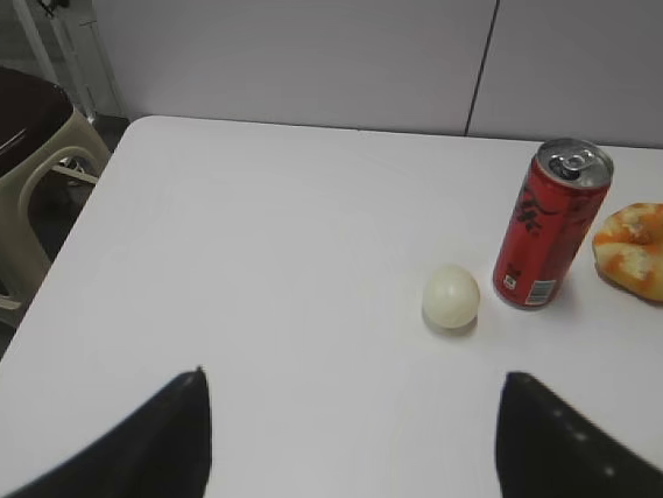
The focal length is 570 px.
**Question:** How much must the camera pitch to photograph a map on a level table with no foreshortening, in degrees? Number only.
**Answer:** 43

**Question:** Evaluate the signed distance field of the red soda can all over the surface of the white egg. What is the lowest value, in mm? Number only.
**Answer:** 31

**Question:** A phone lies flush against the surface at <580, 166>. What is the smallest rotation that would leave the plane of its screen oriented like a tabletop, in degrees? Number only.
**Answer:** 2

